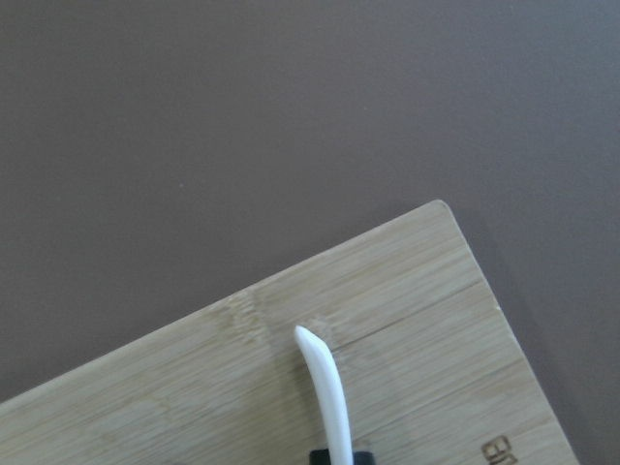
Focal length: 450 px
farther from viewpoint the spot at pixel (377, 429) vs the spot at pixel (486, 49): The spot at pixel (486, 49).
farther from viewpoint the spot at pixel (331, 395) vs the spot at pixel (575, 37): The spot at pixel (575, 37).
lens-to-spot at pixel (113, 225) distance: 18.2 cm.
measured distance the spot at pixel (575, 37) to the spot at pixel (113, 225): 20.8 cm.
